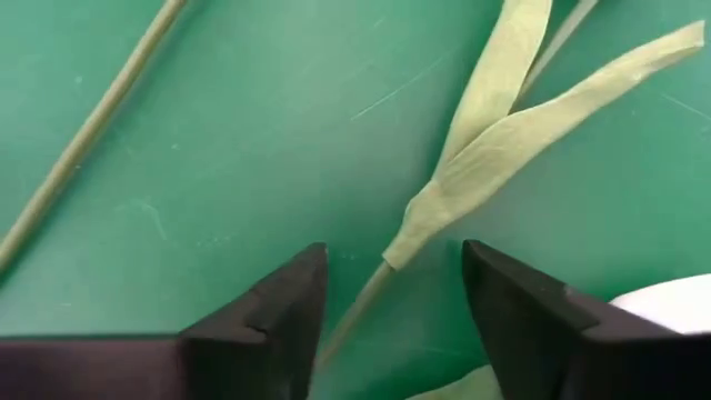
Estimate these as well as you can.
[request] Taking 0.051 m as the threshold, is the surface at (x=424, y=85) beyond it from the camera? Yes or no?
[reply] yes
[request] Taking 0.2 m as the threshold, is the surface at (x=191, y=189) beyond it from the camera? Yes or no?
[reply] no
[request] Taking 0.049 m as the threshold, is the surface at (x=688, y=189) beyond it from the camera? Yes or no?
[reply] yes
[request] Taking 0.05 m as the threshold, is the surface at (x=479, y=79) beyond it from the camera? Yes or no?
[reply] yes
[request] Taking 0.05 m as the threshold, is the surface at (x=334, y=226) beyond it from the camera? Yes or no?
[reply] yes
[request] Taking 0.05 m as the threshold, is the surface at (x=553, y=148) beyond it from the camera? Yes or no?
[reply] yes
